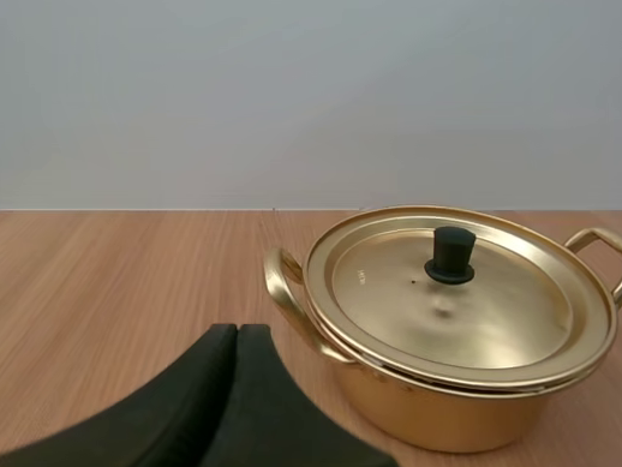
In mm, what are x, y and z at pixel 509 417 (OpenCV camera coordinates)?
(96, 89, 230)

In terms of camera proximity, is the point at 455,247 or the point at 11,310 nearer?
the point at 455,247

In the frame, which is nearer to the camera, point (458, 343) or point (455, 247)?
point (458, 343)

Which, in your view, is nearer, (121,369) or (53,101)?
(121,369)

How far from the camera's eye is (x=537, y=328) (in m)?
0.240

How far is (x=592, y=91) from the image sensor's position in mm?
457

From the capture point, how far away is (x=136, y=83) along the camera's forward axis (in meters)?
0.434

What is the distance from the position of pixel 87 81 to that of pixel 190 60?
0.102 meters

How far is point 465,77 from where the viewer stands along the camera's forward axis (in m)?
0.445

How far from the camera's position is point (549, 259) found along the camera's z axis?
0.295m

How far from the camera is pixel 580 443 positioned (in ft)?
0.871

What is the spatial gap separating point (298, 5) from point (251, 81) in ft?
0.259

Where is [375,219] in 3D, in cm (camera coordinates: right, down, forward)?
(4.5, -1.0, 33.4)

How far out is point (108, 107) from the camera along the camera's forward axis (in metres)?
0.444

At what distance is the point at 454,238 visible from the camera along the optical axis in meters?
0.262

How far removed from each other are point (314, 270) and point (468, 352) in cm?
9.8

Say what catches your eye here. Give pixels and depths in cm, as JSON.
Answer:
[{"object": "pot", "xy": [453, 388], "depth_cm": 20.8}]

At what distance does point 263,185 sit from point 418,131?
0.548ft
